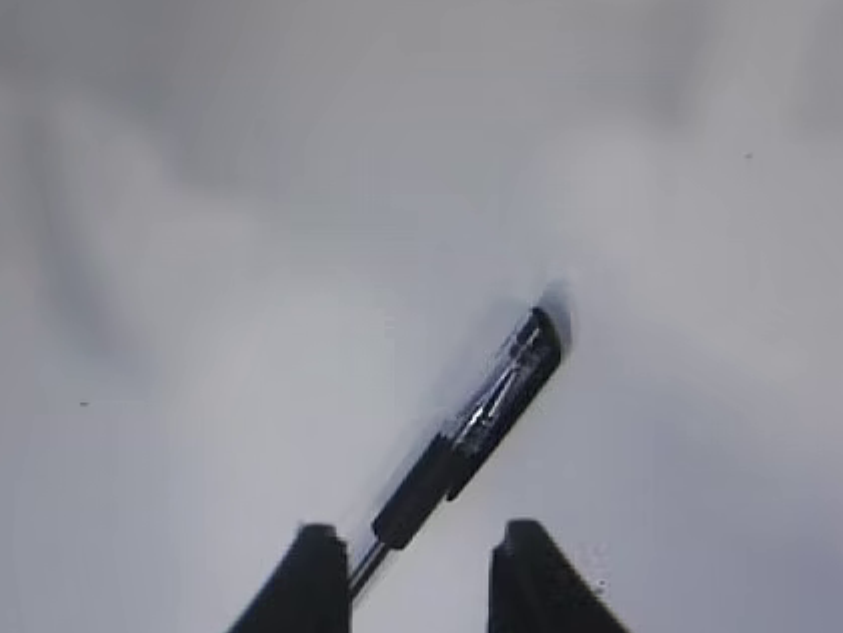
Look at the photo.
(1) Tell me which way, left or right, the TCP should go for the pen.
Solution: right
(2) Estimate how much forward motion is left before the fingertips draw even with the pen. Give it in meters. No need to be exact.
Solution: approx. 0.10 meters
